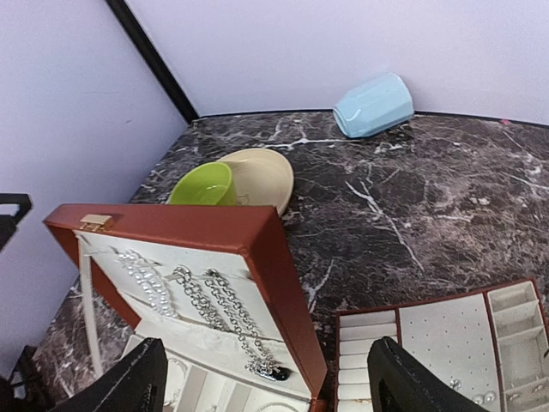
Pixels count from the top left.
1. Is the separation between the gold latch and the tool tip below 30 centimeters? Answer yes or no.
Yes
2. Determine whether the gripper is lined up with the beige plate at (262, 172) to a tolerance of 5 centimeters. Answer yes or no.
No
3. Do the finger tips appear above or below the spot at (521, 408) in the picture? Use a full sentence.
The finger tips appear above the spot at (521, 408) in the picture.
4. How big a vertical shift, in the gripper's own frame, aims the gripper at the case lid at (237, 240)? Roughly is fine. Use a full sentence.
According to the wrist camera, the case lid at (237, 240) sits relative to the claw's center line at 3 centimeters up.
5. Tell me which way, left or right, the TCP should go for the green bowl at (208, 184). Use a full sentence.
To center on the green bowl, the arm must translate left.
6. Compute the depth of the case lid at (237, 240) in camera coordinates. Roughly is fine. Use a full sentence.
The distance between the lens and the case lid at (237, 240) is 11 centimeters.
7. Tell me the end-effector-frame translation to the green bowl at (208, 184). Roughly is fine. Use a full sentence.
Measured from the fingertips in gripper coordinates, the green bowl at (208, 184) lies 10 centimeters left, 9 centimeters down and 38 centimeters forward.
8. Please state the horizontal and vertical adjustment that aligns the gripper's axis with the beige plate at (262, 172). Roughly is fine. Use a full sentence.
To line the gripper up with the beige plate at (262, 172) in its own frame, it should move 1 centimeter left and 7 centimeters down.
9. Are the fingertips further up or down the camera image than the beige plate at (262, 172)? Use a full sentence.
In the camera image, the fingertips appear further down.
